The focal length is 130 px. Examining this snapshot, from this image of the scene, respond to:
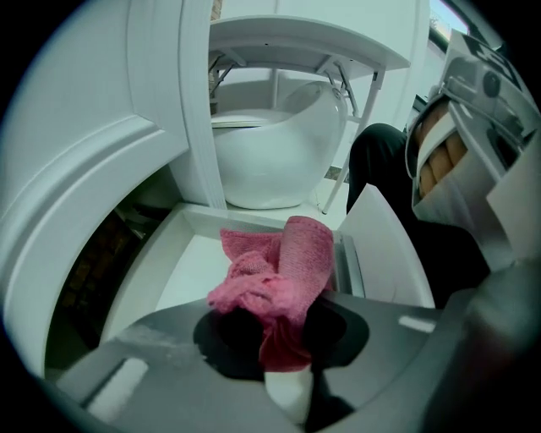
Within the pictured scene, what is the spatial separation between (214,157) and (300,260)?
17.9cm

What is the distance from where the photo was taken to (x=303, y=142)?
0.412 metres

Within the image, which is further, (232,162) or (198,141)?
(232,162)

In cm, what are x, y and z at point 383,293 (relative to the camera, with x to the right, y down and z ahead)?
(8.1, 5.5, 6.8)

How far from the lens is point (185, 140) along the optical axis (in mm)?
106

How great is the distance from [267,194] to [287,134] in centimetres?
26.3

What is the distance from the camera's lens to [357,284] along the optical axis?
0.307 feet

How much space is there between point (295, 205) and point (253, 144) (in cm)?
42.6

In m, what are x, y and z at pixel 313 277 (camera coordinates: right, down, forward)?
(0.024, 0.035, 0.071)

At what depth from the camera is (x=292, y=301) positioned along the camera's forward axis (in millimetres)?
62

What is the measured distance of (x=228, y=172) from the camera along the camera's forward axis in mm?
452

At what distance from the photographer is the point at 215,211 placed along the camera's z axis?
0.161 m

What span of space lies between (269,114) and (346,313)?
52.6 centimetres

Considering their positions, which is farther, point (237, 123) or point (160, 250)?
point (237, 123)

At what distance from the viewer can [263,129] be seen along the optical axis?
361mm

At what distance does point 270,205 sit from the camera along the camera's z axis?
2.064ft

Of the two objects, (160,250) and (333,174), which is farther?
(333,174)

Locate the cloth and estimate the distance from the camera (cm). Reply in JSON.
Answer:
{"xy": [279, 271], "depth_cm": 7.6}
